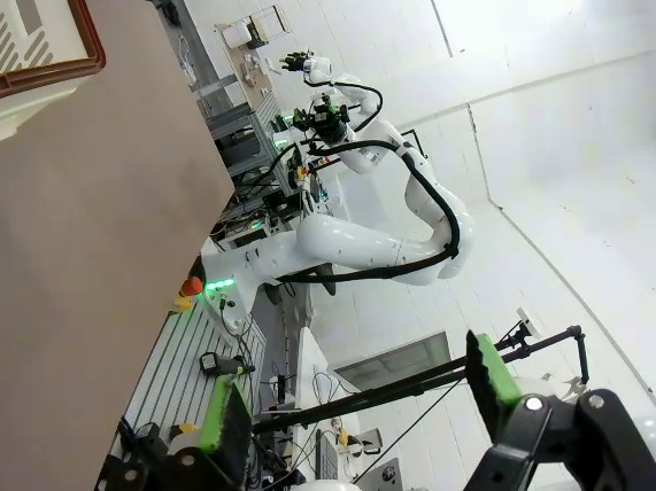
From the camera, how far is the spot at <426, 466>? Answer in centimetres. 262.4 cm.
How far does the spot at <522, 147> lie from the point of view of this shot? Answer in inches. 177.9 in.
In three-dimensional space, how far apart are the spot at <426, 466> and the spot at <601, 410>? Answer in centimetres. 303.9 cm.
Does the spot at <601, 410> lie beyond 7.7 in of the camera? Nope.
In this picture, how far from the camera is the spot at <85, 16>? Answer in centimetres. 26.4 cm.
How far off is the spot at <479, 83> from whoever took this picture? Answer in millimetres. 4147 mm.
